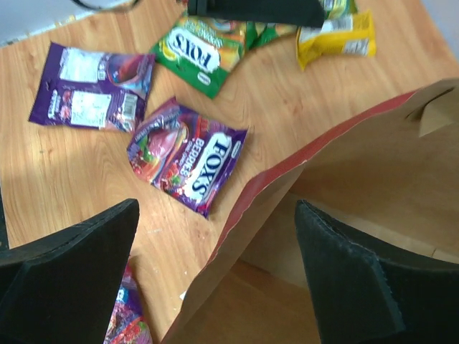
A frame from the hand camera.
What's the camera's distance to the purple packet at (93, 89)? Report lengths in cm.

41.9 centimetres

Figure out the distance from the fingertips to the small yellow packet at (348, 34). Report lengths in cm.

36.3 centimetres

The purple packet at (93, 89) is on the left or the right of the end effector?

Left

